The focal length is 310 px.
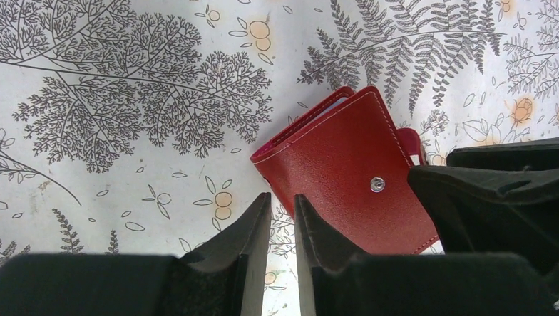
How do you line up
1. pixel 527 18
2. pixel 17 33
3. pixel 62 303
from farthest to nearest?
pixel 527 18 > pixel 17 33 > pixel 62 303

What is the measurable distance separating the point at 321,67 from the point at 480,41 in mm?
123

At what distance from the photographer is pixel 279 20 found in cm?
17.0

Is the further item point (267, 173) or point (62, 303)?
point (267, 173)

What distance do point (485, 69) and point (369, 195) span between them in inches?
5.32

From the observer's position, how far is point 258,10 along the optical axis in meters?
0.17

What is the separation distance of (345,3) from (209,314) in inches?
7.20

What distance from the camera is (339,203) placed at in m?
0.17

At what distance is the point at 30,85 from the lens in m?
0.14

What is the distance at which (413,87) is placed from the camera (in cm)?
20.0

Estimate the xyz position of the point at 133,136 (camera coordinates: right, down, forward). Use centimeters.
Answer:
(-7.4, -1.1, 15.7)

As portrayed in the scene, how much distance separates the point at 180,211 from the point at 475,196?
0.14 m

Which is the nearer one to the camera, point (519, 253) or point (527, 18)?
point (519, 253)

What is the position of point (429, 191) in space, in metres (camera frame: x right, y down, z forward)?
(0.072, 0.016, 0.145)

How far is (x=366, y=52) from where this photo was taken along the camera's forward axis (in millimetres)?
187

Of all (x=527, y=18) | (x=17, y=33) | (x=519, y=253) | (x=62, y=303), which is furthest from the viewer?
(x=527, y=18)

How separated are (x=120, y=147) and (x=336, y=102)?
11.9cm

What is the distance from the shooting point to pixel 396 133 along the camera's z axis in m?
0.17

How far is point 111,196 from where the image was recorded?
0.518ft

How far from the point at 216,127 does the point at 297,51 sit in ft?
0.21

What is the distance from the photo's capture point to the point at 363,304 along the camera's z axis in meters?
0.03

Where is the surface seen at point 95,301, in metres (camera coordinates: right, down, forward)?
(-0.018, 0.014, 0.031)

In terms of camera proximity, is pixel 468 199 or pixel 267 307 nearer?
pixel 468 199
